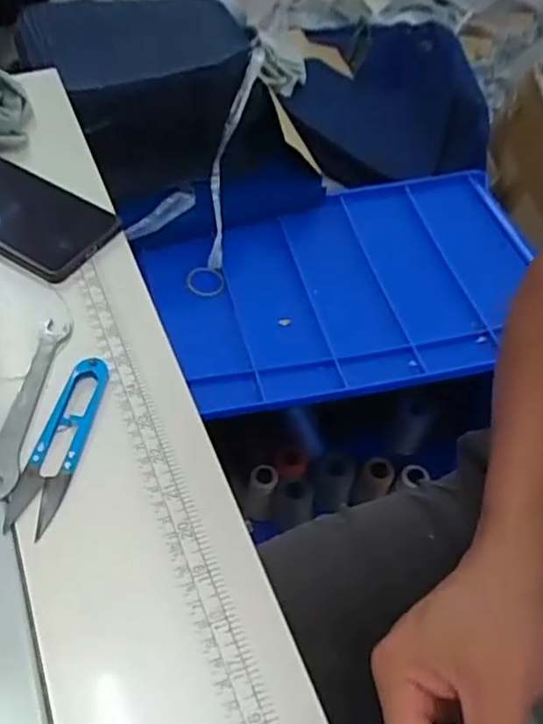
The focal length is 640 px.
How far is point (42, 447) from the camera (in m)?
0.373
